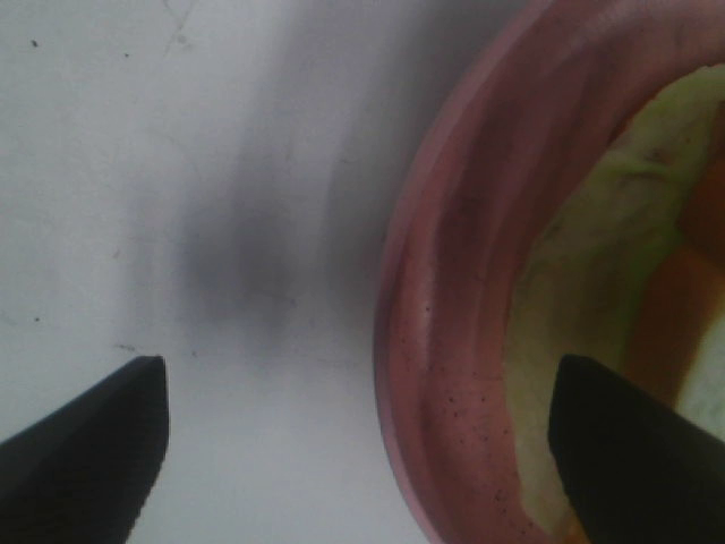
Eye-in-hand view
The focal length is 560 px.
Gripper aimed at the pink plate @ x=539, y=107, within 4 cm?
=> No
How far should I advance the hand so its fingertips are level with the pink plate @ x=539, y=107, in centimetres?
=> Approx. 3.7 cm
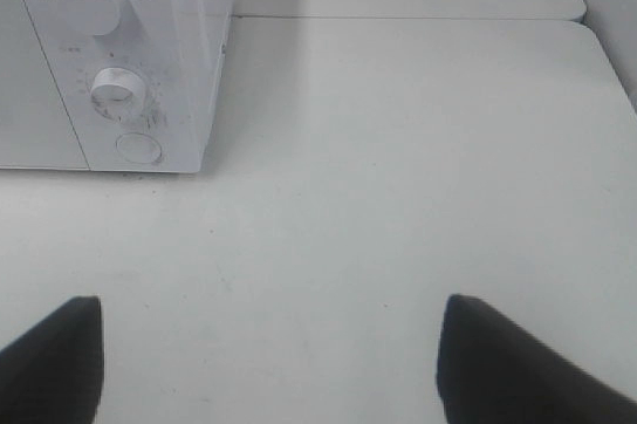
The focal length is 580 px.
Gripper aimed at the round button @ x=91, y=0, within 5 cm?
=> No
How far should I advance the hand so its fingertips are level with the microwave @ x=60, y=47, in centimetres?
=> Approx. 29.5 cm
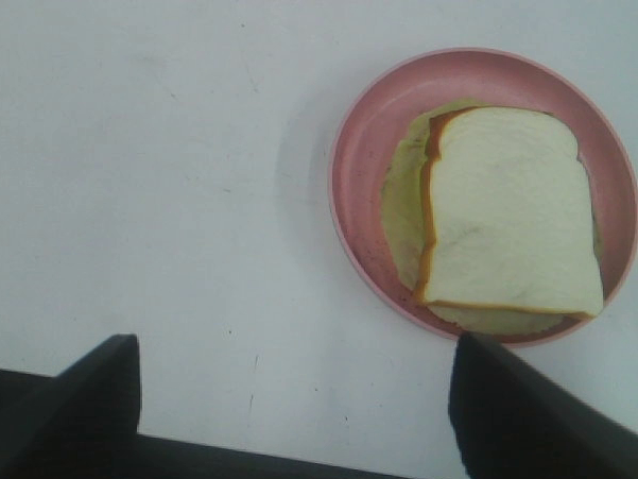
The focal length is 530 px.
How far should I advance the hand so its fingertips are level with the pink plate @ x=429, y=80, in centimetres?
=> Approx. 29.5 cm
